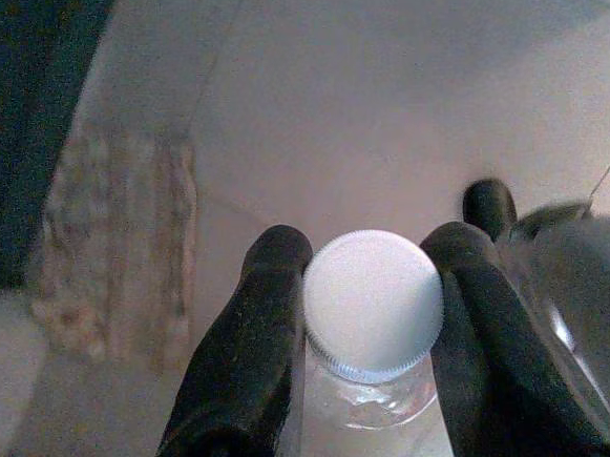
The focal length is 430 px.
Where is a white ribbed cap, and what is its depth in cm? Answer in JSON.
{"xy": [374, 287], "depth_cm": 8.1}
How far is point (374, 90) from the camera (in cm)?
60.9
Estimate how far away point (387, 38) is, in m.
0.595
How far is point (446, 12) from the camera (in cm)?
57.6
